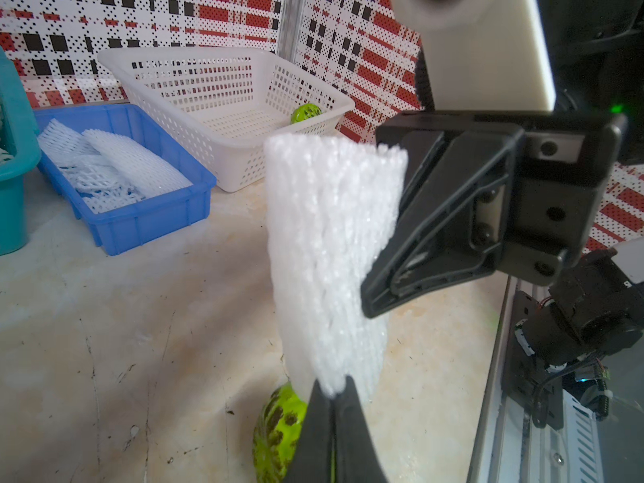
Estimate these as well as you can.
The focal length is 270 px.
Q: Is the point at column 176, row 459 located more distant from the camera compared to the point at column 159, row 103? Return JSON.
A: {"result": false}
Q: does the point at column 598, row 397 sit further than 81 cm away from the lens
Return JSON.
A: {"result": false}
Q: What's the camera-distance offset of the point at column 223, row 64 beyond the point at column 481, row 417? Measure in centimeters. Return JSON.
A: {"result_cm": 23.1}
Q: Report the depth value at the point at column 440, row 129. Measure in centimeters. Return JSON.
A: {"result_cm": 11.9}
Q: I'd like the distance from the camera to the point at column 638, row 332. Measure in centimeters. Return JSON.
A: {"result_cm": 25.9}
Q: Measure the point at column 481, row 417 to the point at column 638, row 332, straight line. Measure in centimeters. Return JSON.
A: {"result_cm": 17.5}
